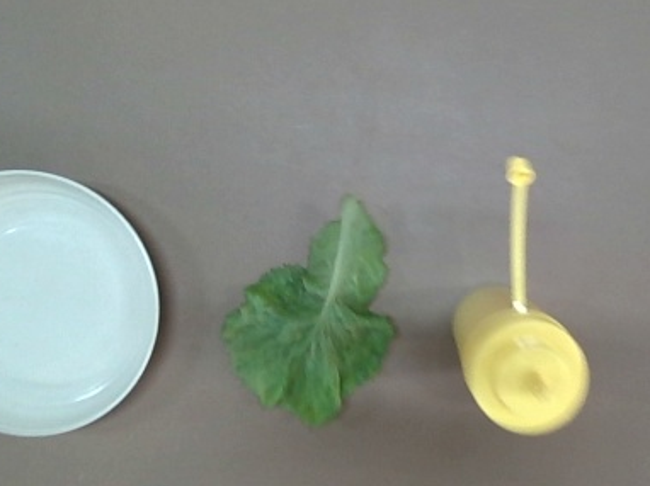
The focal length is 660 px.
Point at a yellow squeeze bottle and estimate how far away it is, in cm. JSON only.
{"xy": [524, 366], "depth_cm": 33.5}
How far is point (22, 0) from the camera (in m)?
0.489
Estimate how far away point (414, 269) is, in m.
0.506
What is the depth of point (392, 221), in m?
0.503
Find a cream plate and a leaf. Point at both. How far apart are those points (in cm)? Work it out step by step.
Cream plate: pixel (26, 303), depth ≈ 50.3 cm
Leaf: pixel (305, 340), depth ≈ 49.3 cm
Difference in the image plane ≈ 21.9 cm
Depth difference = 50.3 − 49.3 = 1.0 cm
Total distance = √(difference in the image plane² + depth difference²) = √(21.9² + 1.0²) = 21.9 cm
